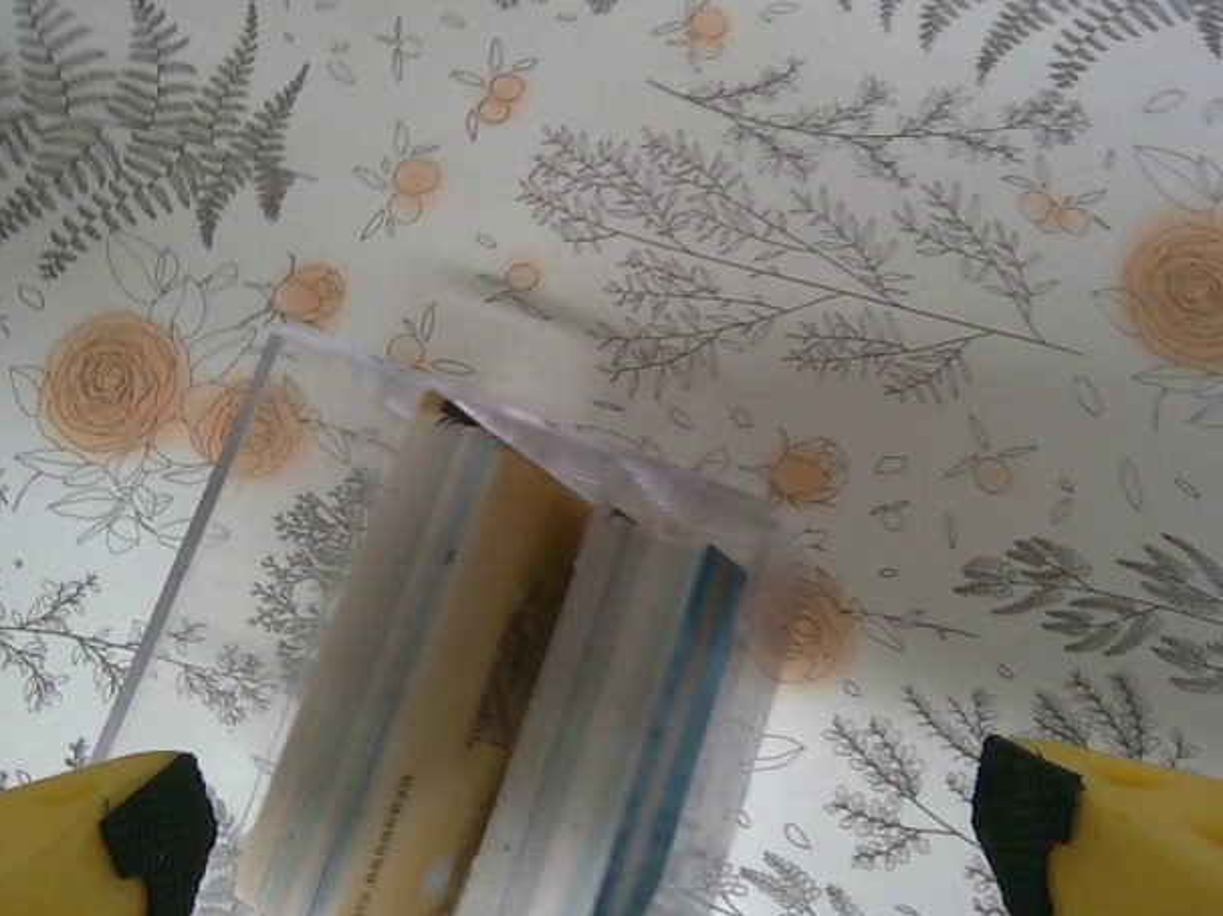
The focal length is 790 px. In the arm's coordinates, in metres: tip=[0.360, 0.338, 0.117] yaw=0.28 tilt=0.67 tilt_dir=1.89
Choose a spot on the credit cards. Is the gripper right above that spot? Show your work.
Credit cards: pixel (438, 707)
Spot straight below the gripper: (599, 749)
Gap right in the image ~ -0.027 m
Gap up in the image ~ 0.008 m
Image right, in the arm's axes = (cos(yaw), sin(yaw)) = (cos(0.28), sin(0.28)) = (0.961, 0.276)
Image up, in the arm's axes = (-sin(yaw), cos(yaw)) = (-0.276, 0.961)
Move = gap right * image right + gap up * image up = -0.027 * (0.961, 0.276) + 0.008 * (-0.276, 0.961) = (-0.028, 0.000) m
Target = tip + move = (0.360, 0.338) + (-0.028, 0.000) = (0.332, 0.338) m
Length of the move = sqrt((-0.028)**2 + 0.000**2) = 0.028 m
Lined up (within 0.02 m)? 0.028 >= 0.02, so no
